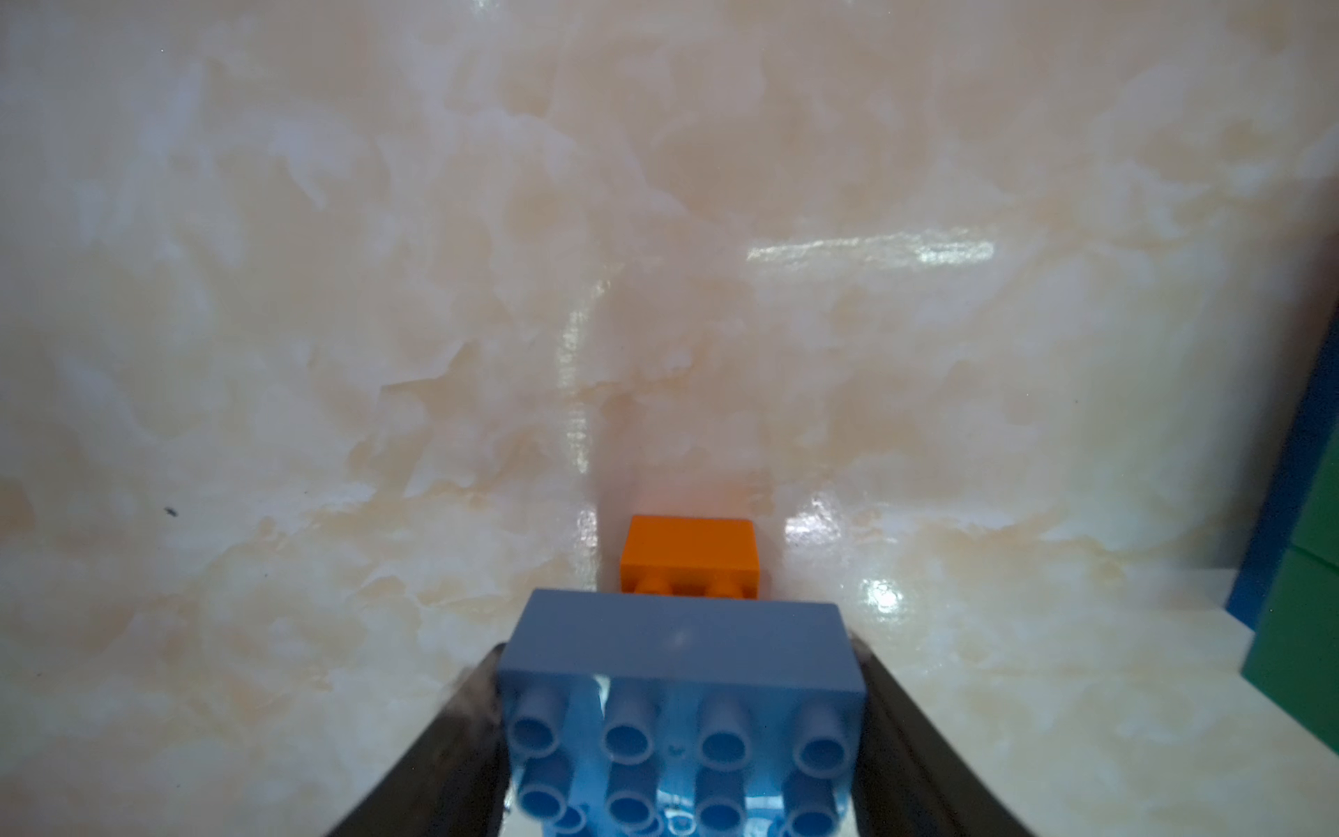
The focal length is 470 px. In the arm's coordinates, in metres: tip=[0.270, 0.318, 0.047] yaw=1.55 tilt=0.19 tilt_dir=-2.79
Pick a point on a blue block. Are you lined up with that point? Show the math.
Blue block: at (681, 710)
Spot straight below the gripper: (669, 680)
Error right in the picture ≈ 0.004 m
Error up in the picture ≈ 0.011 m (measured parallel to the ground, though from here the point appears below the landing spot)
Picture right, in the arm's axes = (cos(yaw), sin(yaw)) = (cos(1.55), sin(1.55)) = (0.021, 1.000)
Picture up, in the arm's axes = (-sin(yaw), cos(yaw)) = (-1.000, 0.021)
Move = error right · picture right + error up · picture up = 0.004 · (0.021, 1.000) + 0.011 · (-1.000, 0.021) = (-0.011, 0.004) m
Goal = tip + move = (0.270, 0.318) + (-0.011, 0.004) = (0.259, 0.322) m
Distance to move = √((-0.011)² + 0.004²) = 0.012 m
Lined up (within 0.02 m)? 0.012 < 0.02, so yes
